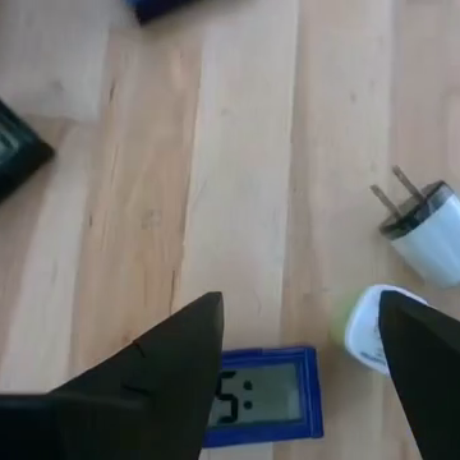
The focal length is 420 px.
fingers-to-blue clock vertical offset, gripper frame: 5.8 centimeters down
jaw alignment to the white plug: 5.4 centimeters to the right / 0.1 centimeters up
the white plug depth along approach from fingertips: 5.1 centimeters
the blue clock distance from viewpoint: 15.7 centimeters
